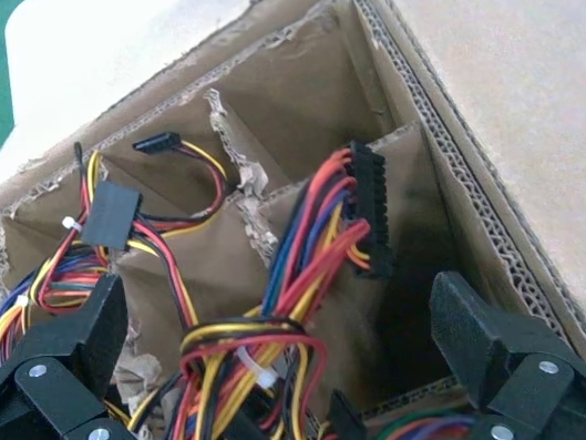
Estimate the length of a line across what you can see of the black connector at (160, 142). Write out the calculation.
True size ≈ 2.4 cm
Edge pixels: (138, 150), (179, 136)
Apparent size = √((179 - 138)² + (150 - 136)²) = 43 px
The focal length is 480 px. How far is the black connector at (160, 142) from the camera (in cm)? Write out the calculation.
Distance = focal length · true size / apparent size = 480 · 2.4 / 43 = 26.8 cm
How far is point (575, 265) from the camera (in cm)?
14.5
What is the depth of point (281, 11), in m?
0.234
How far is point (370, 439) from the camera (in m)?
0.159
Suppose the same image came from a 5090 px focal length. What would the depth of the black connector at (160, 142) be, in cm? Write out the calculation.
Distance = focal length · true size / apparent size = 5090 · 2.4 / 43 = 284.1 cm
